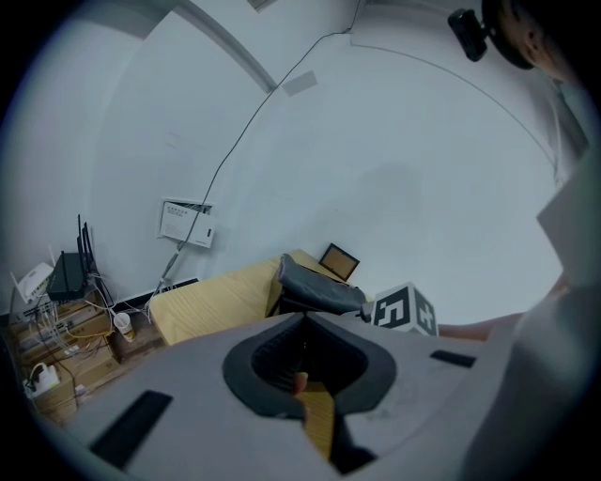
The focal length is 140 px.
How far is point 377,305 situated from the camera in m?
0.166

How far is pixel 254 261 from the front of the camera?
81.5 cm

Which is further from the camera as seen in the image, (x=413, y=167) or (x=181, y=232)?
(x=181, y=232)

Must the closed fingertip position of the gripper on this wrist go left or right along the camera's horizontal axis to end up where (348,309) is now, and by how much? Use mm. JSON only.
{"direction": "right", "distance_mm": 90}

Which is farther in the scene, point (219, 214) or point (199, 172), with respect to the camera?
point (219, 214)

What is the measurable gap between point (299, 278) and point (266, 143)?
796 mm

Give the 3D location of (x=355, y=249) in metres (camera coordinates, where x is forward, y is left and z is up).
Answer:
(0.598, -0.236, -0.042)

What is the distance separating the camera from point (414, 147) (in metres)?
0.450

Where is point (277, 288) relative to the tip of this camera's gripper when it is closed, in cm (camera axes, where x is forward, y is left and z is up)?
(15.2, 5.4, -4.1)

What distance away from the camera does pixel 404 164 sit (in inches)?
18.93

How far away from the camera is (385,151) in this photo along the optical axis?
503 mm

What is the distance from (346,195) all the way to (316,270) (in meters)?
0.346

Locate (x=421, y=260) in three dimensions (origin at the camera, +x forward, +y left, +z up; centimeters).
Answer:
(49.1, -50.4, -8.8)

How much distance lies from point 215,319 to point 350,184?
64.2cm

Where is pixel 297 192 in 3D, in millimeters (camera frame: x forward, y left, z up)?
(673, 21, 234)

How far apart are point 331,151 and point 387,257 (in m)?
0.538

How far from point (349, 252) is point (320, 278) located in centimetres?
32.7

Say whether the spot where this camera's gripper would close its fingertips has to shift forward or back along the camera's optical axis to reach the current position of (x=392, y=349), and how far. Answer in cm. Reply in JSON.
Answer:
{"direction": "back", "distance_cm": 5.9}

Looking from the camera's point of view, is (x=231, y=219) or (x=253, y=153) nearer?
(x=253, y=153)

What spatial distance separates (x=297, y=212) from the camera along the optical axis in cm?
68.3

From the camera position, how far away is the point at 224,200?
0.808 m

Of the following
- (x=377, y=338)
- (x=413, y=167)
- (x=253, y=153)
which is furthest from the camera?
(x=253, y=153)

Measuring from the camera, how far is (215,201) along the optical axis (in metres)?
0.765

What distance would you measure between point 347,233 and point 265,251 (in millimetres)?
451

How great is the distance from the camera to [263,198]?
748 millimetres

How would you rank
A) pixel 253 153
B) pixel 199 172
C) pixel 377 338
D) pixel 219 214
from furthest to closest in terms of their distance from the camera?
pixel 219 214
pixel 253 153
pixel 199 172
pixel 377 338

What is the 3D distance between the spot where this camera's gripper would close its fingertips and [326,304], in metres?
0.166
